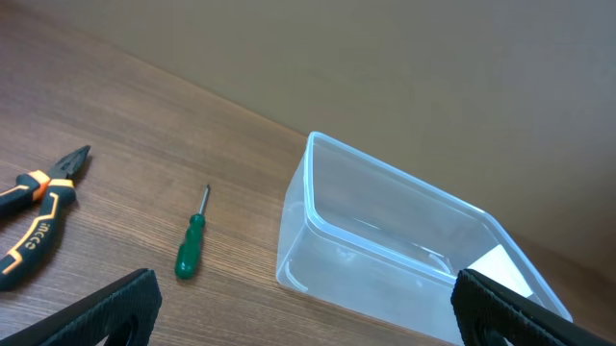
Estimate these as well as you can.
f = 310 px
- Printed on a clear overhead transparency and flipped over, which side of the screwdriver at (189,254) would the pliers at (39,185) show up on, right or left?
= right
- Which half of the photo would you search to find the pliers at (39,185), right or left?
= left
